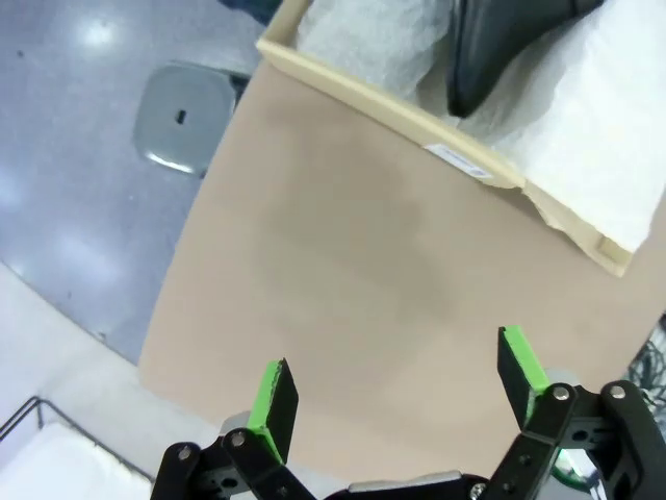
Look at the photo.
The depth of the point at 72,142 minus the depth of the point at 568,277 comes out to eight hundred forty-five millimetres.
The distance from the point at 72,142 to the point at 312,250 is one thousand four hundred fifty-five millimetres.
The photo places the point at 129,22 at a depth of one thousand sixty-one millimetres.
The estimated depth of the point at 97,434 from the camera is one thousand six hundred sixty-one millimetres.
